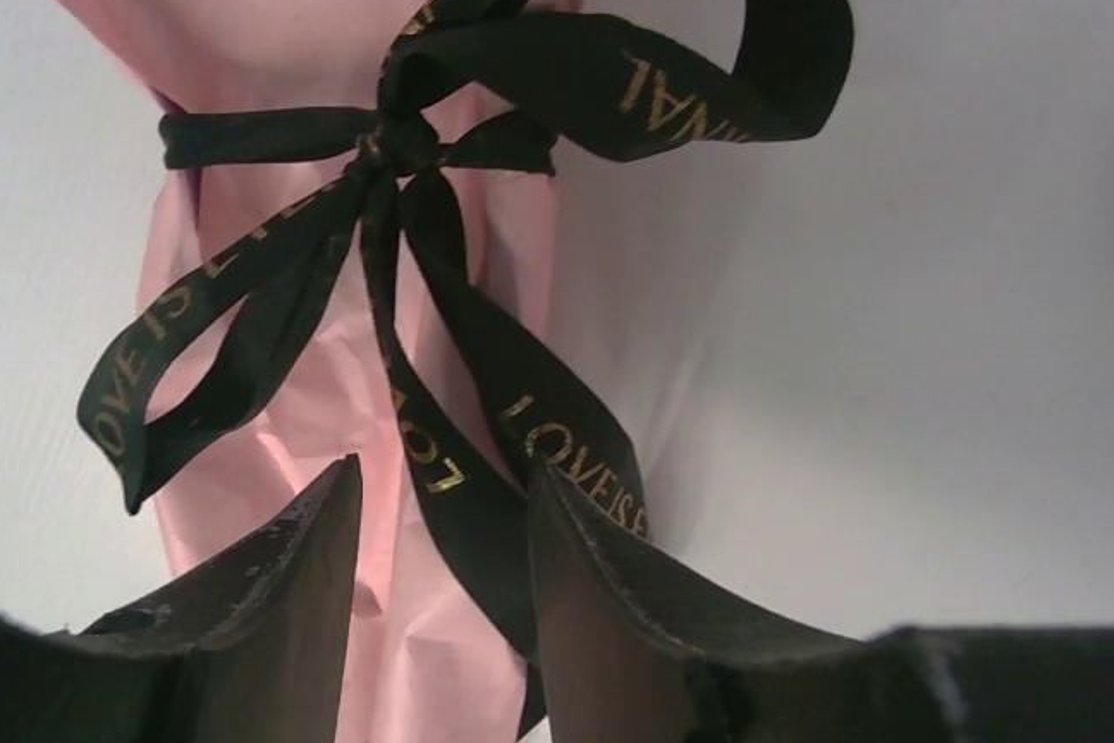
**Question:** Does the black ribbon at (604,83) or the pink paper at (255,43) sit farther from the camera?
**Answer:** pink paper

**Question:** width of the knot at (401,147)? Answer in centimetres.
**Answer:** 1.4

**Question:** How far away from the viewer does the knot at (401,147) sit? Answer in centimetres.
**Answer:** 12.9

